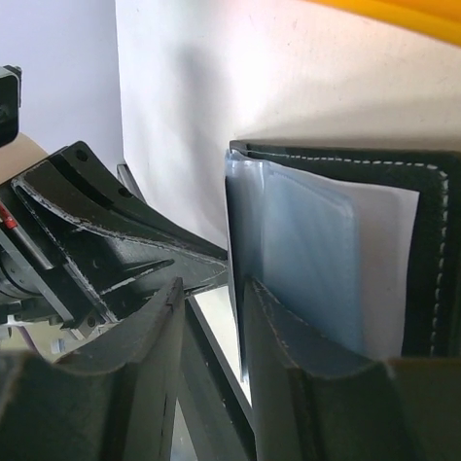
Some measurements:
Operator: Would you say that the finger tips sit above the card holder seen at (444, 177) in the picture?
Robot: No.
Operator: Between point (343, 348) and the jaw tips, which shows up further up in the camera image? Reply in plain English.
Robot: The jaw tips are further up in the camera image.
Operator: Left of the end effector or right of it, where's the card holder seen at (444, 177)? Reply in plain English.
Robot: In the photo, the card holder seen at (444, 177) is found to the right of the gripper.
